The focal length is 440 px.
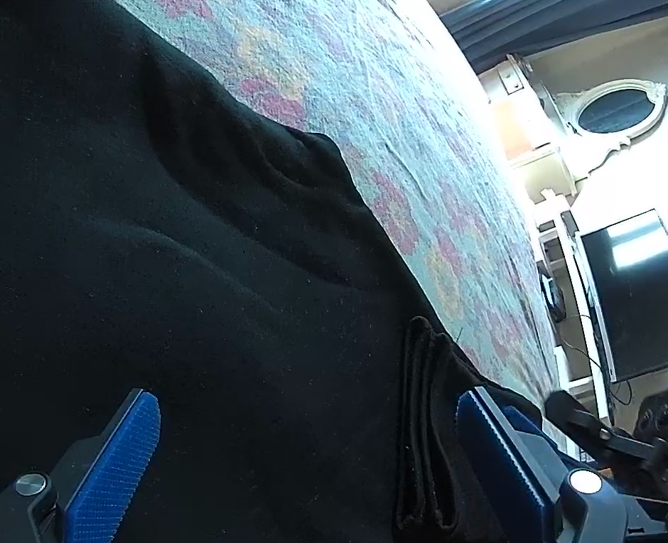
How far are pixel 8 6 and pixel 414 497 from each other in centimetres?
26.2

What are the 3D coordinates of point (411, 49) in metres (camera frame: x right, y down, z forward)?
(0.135, -0.376, 0.662)

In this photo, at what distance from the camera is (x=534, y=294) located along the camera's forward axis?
82.7 cm

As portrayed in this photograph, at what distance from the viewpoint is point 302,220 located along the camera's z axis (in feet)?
0.649

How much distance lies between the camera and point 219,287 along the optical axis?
139mm

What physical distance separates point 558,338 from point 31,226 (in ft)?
6.522

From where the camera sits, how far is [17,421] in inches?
2.89

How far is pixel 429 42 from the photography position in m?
0.853

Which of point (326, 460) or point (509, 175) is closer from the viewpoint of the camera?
point (326, 460)

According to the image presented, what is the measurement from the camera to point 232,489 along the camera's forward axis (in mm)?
118

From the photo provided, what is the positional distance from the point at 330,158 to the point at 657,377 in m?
1.975

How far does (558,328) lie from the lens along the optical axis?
181.0 cm

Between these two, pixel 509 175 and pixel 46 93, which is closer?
pixel 46 93

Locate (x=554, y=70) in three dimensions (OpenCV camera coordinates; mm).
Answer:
(1680, -1508, 2719)

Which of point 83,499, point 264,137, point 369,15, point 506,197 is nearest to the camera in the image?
point 83,499

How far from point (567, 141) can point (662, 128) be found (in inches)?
26.33

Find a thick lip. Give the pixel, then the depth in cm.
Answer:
[423, 441], 21.4 cm

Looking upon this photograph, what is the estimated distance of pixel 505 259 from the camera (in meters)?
0.670
